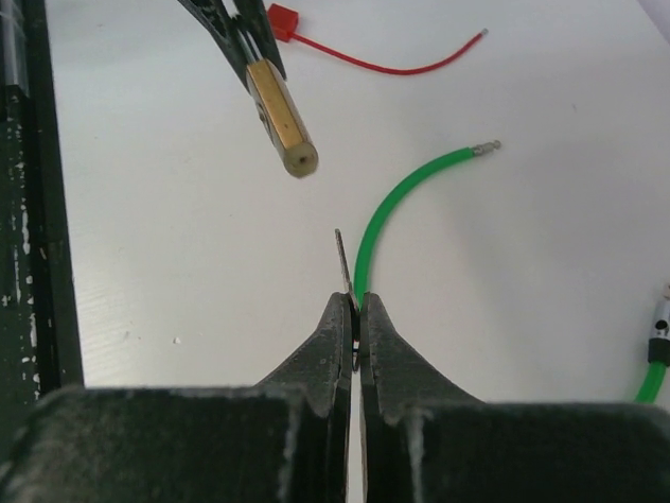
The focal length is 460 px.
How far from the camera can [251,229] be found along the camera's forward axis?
41.2 cm

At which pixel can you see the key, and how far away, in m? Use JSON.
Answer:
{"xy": [341, 263], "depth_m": 0.403}

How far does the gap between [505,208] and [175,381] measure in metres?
0.330

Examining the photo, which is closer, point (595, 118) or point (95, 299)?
point (95, 299)

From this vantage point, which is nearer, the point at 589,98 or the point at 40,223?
the point at 40,223

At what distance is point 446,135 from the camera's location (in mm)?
465

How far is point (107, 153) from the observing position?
0.434 m

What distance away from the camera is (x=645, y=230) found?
43.4 cm

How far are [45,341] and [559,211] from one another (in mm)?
465

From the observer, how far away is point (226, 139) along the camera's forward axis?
0.447m

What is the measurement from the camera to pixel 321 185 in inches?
17.07

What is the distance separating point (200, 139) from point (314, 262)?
0.166 meters

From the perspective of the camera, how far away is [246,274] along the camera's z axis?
15.58 inches

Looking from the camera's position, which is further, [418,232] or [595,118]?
[595,118]

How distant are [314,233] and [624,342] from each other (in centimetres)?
29.3

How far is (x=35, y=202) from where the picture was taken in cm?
41.2

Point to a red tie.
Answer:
[376, 66]

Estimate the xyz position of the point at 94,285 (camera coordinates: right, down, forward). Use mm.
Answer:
(-196, 28, 385)

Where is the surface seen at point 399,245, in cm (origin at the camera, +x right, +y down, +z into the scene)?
(5.9, -0.5, 41.4)
